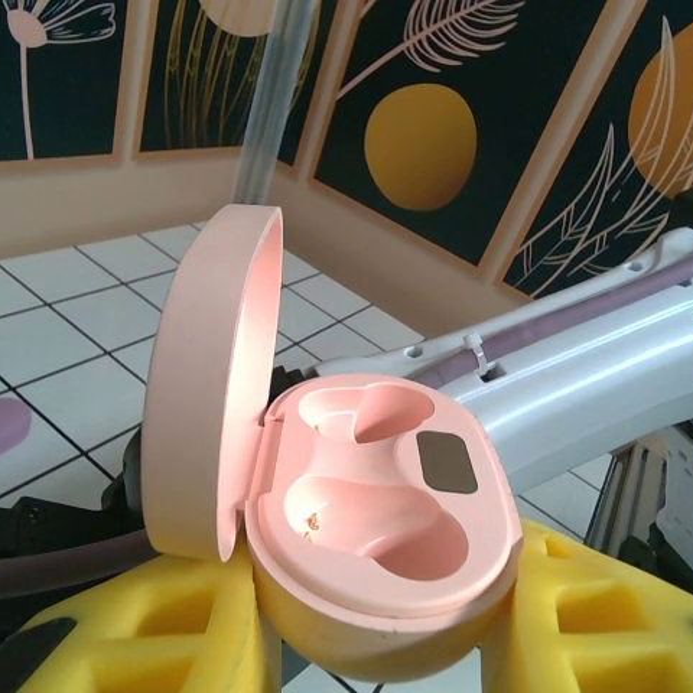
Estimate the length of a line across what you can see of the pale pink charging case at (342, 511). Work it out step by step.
True size ≈ 5.6 cm
Endpoints: (162, 319), (470, 647)
Size in pixels = √((470 − 162)² + (647 − 319)²) = 450 px
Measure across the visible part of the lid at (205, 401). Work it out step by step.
True size ≈ 4.9 cm
Endpoints: (184, 554), (234, 205)
Size in pixels = √((234 − 184)² + (554 − 205)²) = 353 px
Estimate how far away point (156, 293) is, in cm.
70.5
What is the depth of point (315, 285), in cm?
86.4
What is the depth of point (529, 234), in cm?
79.1
